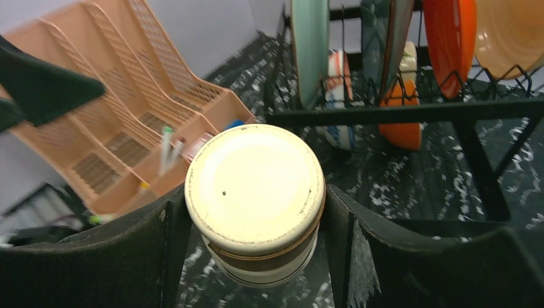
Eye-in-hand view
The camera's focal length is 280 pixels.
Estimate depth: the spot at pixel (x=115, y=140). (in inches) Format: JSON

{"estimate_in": 26.4}

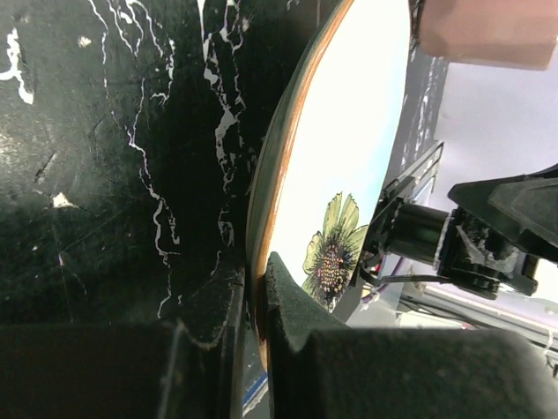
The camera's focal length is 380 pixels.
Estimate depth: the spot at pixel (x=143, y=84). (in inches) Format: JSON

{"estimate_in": 4.6}

